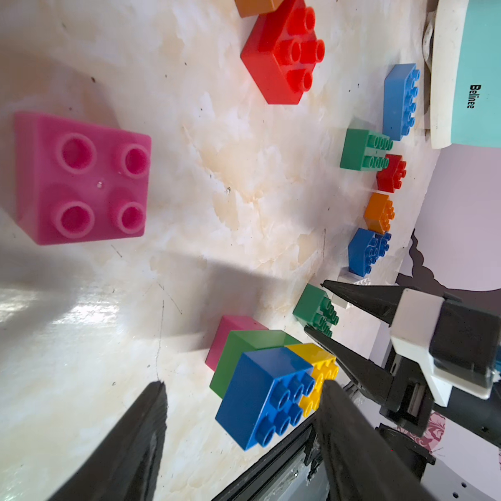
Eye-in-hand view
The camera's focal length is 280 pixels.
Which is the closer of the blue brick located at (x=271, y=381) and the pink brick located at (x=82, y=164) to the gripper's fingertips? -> the blue brick
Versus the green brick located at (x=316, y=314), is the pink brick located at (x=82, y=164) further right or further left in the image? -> left
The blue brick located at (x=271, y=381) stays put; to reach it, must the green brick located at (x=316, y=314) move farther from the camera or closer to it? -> closer
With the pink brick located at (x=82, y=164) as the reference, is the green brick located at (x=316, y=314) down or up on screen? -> down
